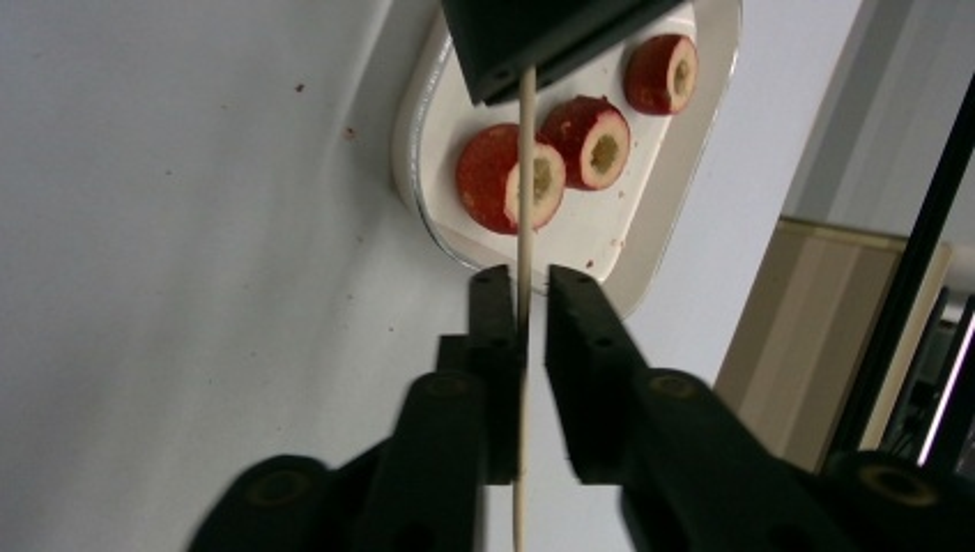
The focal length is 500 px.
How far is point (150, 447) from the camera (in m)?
0.104
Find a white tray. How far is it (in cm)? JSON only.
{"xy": [603, 235], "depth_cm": 21.2}
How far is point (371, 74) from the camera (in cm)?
11.8
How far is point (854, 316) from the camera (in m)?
1.307
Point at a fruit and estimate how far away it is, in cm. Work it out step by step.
Location: (661, 67)
Opposite edges: (659, 37), (659, 113)
Size in the image = 113 − 37 = 76 px
Physical size ≈ 2.6 cm
Distance from the camera = focal length × physical size / size in the image = 500 × 2.6 / 76 = 17.1 cm
